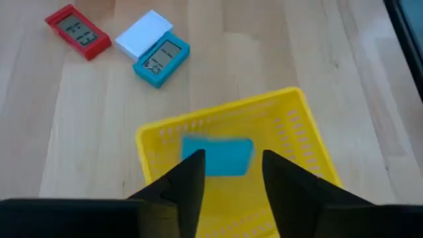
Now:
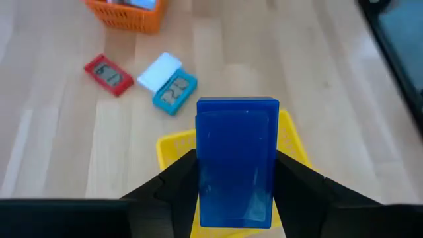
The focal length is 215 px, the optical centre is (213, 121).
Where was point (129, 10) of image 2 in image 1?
out of view
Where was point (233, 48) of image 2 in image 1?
[234, 14]
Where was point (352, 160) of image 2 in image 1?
[361, 152]
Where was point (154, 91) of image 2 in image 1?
[136, 56]
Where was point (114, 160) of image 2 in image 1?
[81, 138]
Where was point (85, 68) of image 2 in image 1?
[48, 20]
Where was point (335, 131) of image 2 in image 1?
[344, 118]
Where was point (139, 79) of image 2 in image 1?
[117, 39]
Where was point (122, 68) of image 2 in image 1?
[97, 25]
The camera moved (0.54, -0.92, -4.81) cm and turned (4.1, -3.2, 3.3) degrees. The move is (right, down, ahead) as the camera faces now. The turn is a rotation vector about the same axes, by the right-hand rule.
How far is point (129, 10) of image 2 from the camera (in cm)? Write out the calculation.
In image 1: out of view, so can't triangulate
Estimated depth ~ 30.1 cm
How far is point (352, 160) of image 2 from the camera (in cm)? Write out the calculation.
In image 1: (361, 152)
Lens distortion: small
Corrected for the turn = (361, 152) rotated by (-4.1, 3.2, -3.3) degrees = (383, 160)
Shift in x = 383 - 352 = 31 px
Pixels from centre = 383 - 213 = 170 px
Depth = (focal length * move right - pixels from centre * move ahead) / shift = (215 * 0.54 - 170 * (-4.81)) / 31 = (116.1 - (-817.7)) / 31 = 933.8 / 31 = 30.1 cm
